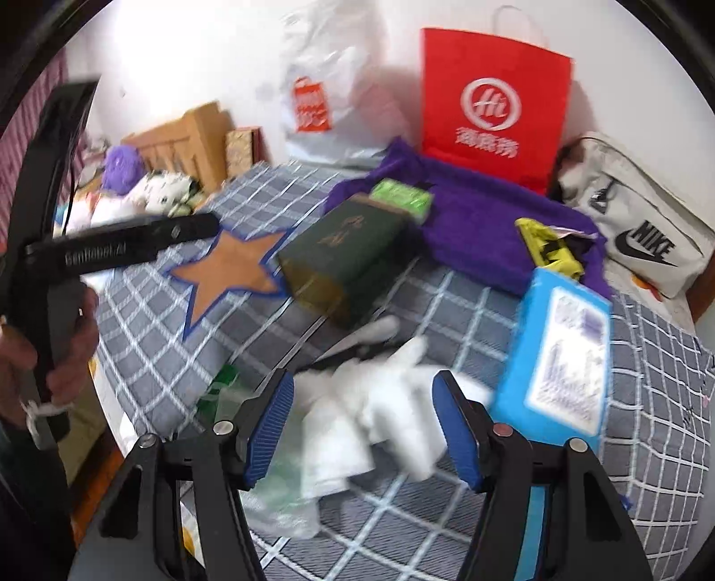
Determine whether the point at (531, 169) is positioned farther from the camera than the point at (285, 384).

Yes

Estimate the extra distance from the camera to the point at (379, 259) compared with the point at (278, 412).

Around 13.5 cm

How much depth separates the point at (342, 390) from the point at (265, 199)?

Around 22.7 cm

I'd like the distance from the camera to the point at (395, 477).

Around 16.4 cm

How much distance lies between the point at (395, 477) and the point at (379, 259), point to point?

Around 17.2 cm

